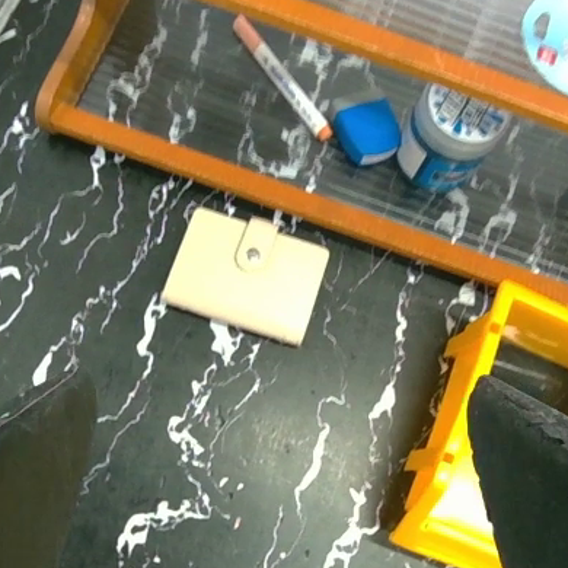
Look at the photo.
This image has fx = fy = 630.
(1) Suppose the right side of the image were blacked out. Would the part of the orange tray at (446, 458) be hidden?
Solution: Yes.
(2) Turning the photo upside down by flipping it top to bottom, on which side would the orange tray at (446, 458) appear, right or left?
Solution: Right.
